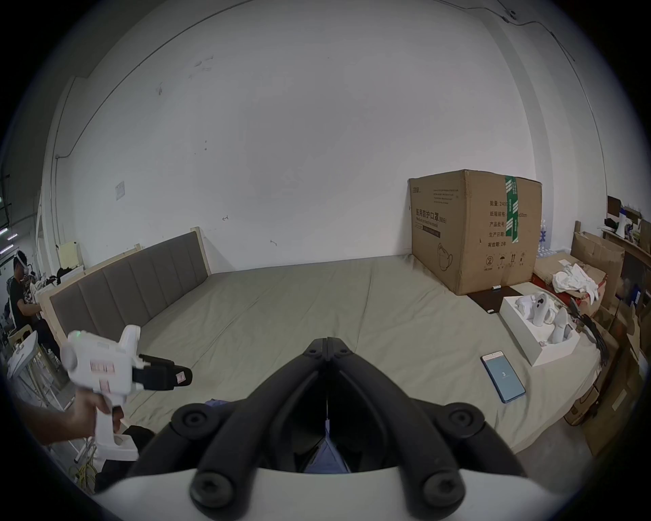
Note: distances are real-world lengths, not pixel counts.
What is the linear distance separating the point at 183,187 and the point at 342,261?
4.364 feet

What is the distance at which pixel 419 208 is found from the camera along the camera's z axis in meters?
0.997

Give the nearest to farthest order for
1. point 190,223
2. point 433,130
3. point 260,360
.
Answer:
point 260,360
point 433,130
point 190,223

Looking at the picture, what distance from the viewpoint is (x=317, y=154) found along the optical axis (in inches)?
41.89

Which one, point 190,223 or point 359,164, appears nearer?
point 359,164

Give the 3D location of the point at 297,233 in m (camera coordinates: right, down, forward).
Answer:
(-0.180, -0.179, 1.231)

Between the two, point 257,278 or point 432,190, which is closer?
point 432,190

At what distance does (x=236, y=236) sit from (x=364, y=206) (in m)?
0.892

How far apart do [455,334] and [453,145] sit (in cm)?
119.3

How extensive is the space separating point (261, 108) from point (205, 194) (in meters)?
0.717

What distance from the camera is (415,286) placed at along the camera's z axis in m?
0.796

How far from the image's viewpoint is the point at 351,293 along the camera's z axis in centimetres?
81.7

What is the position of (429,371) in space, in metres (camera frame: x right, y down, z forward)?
(0.255, 0.274, 0.379)

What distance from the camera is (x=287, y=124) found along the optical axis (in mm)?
1003

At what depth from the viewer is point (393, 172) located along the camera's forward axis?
3.506 ft

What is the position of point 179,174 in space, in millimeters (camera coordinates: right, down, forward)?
(-1135, -667, 1116)

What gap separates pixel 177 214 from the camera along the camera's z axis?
1.218 metres

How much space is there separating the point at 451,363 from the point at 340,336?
33.3cm

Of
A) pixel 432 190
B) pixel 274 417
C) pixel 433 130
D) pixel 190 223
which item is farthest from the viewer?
pixel 190 223

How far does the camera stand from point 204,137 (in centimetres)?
102.6

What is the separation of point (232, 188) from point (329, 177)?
0.652 meters

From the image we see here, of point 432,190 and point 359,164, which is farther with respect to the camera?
point 359,164

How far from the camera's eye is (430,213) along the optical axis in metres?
0.874
